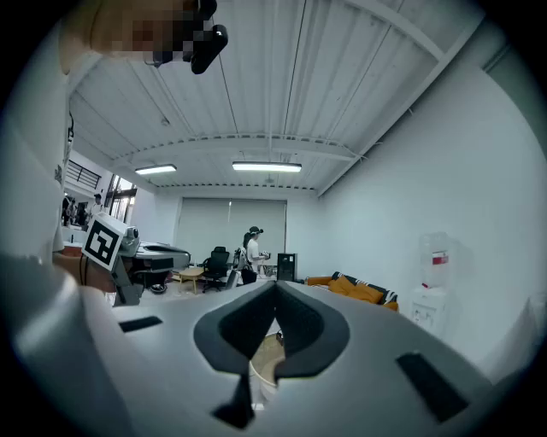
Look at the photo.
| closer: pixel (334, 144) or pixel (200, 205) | Pixel (334, 144). |
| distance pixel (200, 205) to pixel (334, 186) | 4.26 m. |
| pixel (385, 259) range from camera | 1.46 m. |
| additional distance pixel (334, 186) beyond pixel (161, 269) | 3.03 m. |
